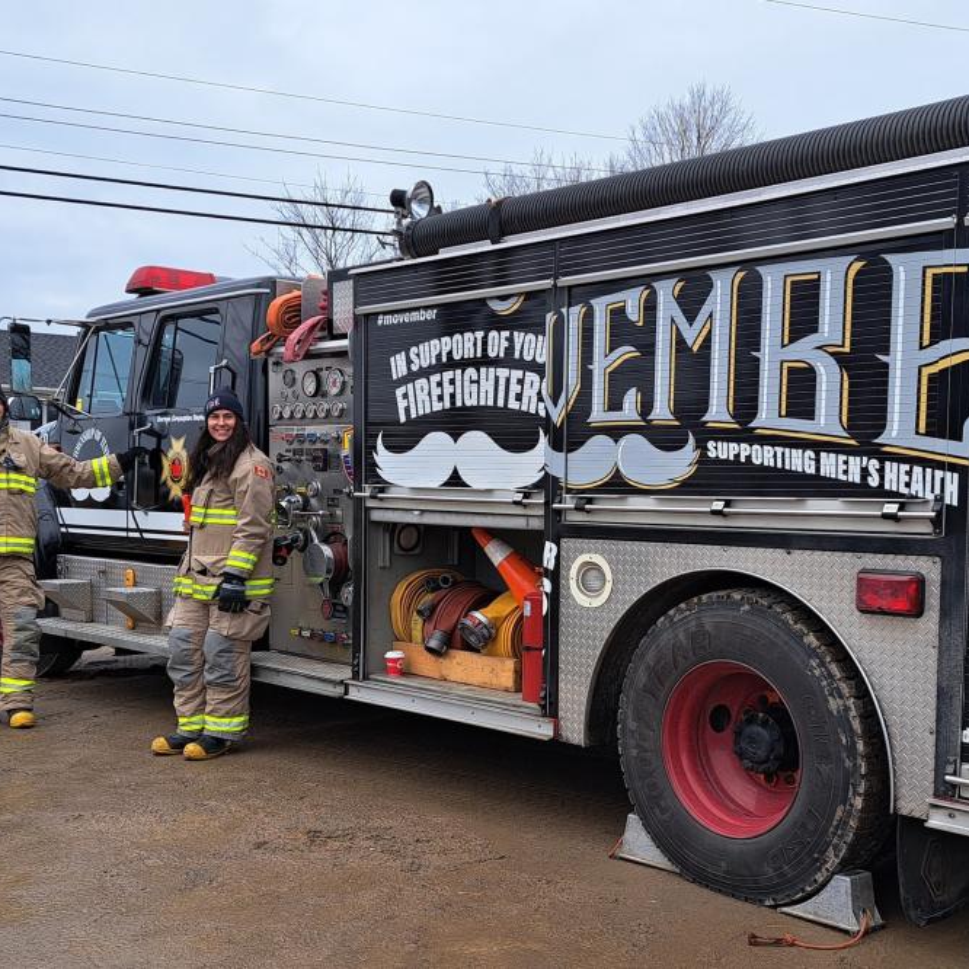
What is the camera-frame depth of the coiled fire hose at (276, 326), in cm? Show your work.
Edge pixels: (297, 284), (264, 356)
Actual span parallel to the image plane ≈ 45.5 cm
Apparent span = √((297 - 264)² + (356 - 284)²) = 79 px
Focal length ≈ 1130 px
Distance = focal length · actual span / apparent span = 1130 · 45.5 / 79 = 650.8 cm
